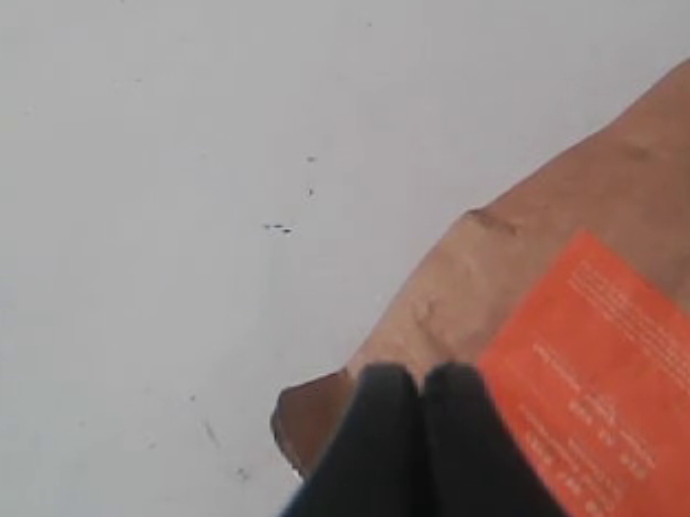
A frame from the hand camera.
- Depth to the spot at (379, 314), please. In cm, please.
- approx. 30.4 centimetres
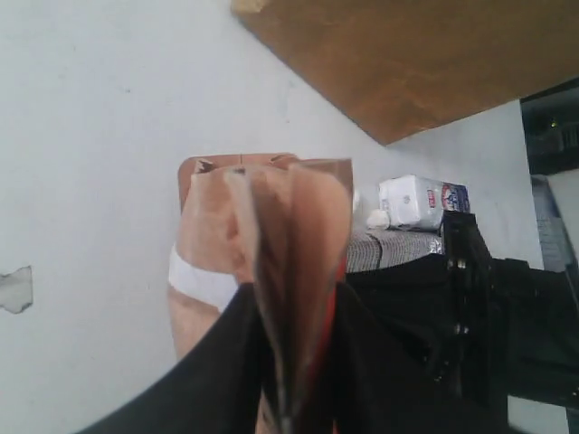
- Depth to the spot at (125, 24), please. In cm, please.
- approx. 29.6 centimetres
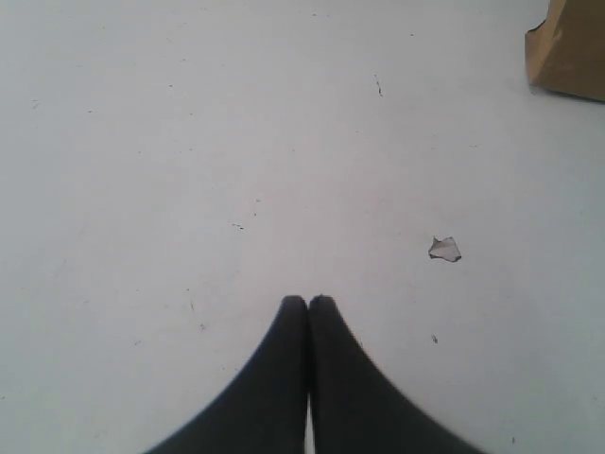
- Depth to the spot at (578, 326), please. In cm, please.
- approx. 26.9 centimetres
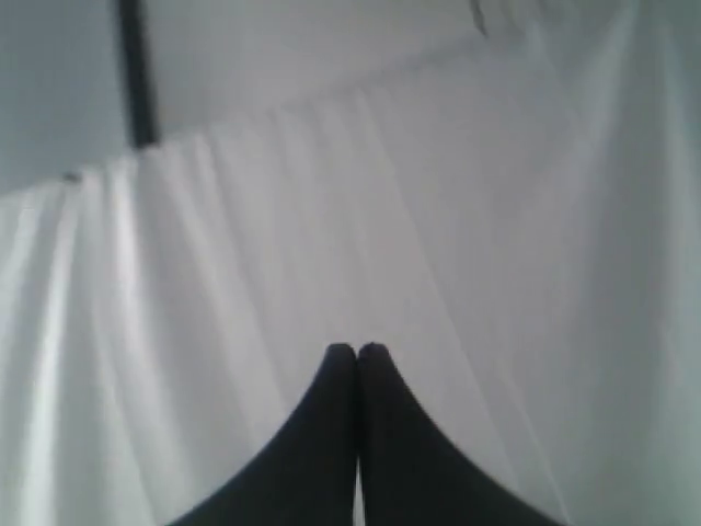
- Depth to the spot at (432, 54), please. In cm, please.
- approx. 69.6 centimetres
